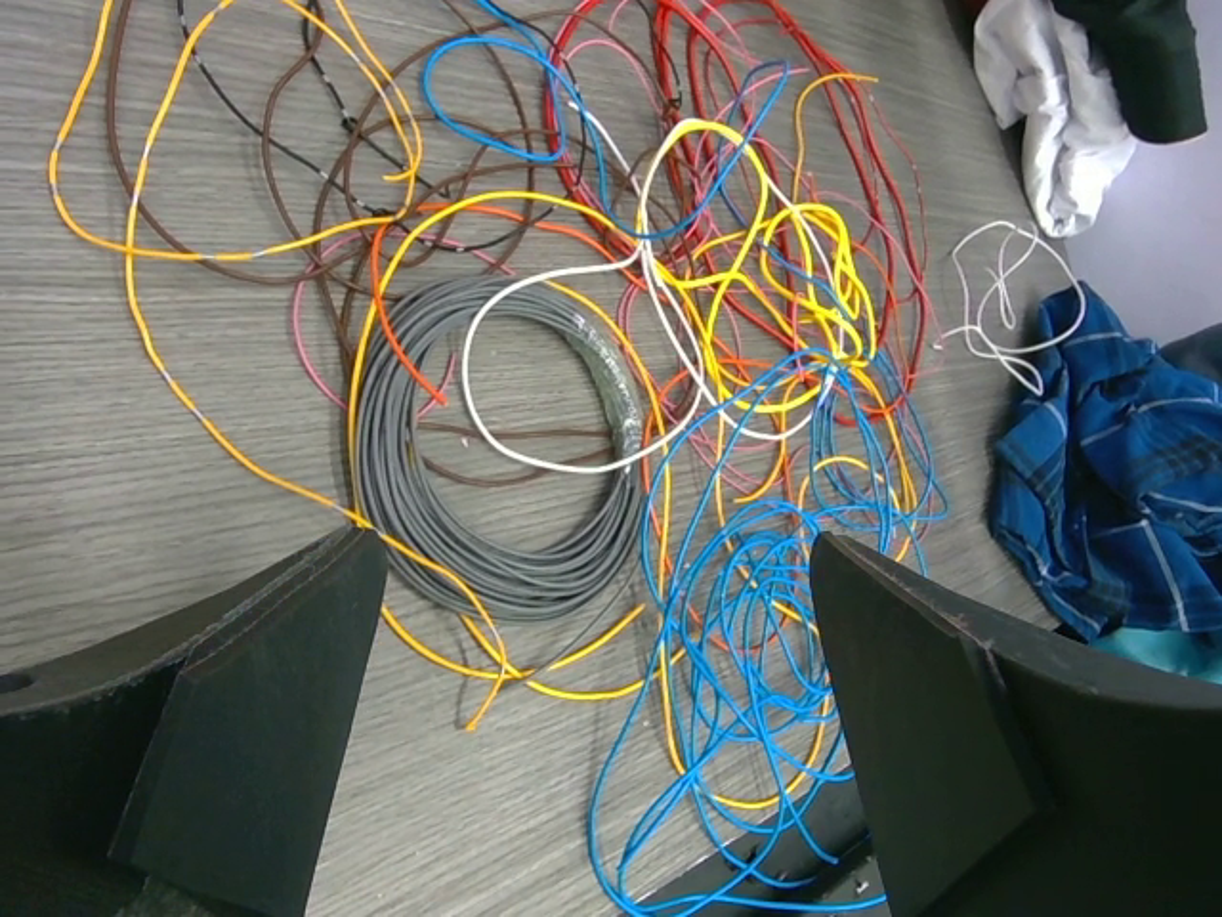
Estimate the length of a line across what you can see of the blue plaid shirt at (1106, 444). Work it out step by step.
True span ≈ 22.8 cm
Edges: (1106, 304), (1106, 629)
Span in the image = 629 − 304 = 325 px
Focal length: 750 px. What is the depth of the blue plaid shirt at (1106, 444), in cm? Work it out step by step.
Distance = focal length × true span / span in the image = 750 × 22.8 / 325 = 52.6 cm
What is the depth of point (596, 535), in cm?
27.7
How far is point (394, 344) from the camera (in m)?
0.22
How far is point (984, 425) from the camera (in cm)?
48.4
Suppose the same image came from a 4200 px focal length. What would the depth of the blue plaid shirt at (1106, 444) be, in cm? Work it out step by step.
Distance = focal length × true span / span in the image = 4200 × 22.8 / 325 = 294.6 cm
